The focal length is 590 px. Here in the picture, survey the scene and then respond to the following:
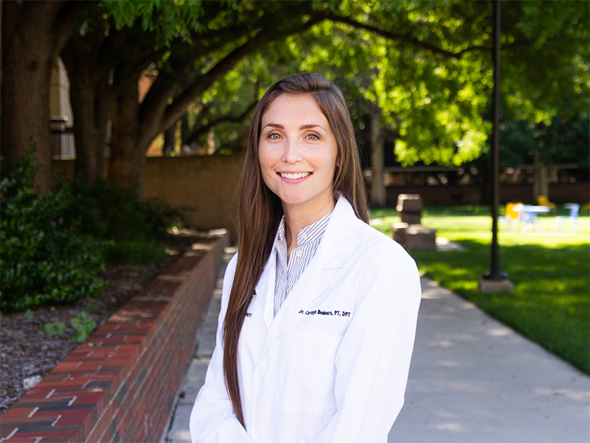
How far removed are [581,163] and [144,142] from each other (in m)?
34.7

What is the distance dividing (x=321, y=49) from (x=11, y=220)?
37.3ft

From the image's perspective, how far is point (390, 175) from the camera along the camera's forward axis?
43.5 metres

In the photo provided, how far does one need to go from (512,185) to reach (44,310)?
42453 millimetres

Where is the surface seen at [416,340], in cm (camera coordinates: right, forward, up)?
(133, 644, -131)

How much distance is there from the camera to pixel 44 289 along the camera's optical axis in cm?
470

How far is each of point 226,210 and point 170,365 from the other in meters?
11.5

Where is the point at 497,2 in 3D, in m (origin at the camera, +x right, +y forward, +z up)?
(2.90, 8.38, 3.13)

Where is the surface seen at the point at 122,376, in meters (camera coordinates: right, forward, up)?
(-0.87, 2.95, -0.78)

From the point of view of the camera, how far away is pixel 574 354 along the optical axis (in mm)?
5547

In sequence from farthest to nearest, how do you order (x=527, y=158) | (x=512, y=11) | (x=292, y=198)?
1. (x=527, y=158)
2. (x=512, y=11)
3. (x=292, y=198)

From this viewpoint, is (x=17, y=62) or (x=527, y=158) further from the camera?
(x=527, y=158)

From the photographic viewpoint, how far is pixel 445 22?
12781mm

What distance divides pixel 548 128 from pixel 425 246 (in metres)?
27.9

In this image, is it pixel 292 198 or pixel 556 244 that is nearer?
pixel 292 198

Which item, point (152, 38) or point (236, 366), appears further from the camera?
point (152, 38)

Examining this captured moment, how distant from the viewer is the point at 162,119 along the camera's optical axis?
35.8ft

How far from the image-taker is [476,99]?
604 inches

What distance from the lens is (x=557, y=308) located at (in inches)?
297

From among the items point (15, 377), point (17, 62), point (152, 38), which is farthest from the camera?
point (152, 38)

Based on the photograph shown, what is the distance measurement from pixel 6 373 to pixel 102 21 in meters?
5.35

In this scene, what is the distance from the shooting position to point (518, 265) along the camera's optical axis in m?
11.5

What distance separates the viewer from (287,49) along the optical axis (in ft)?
43.0
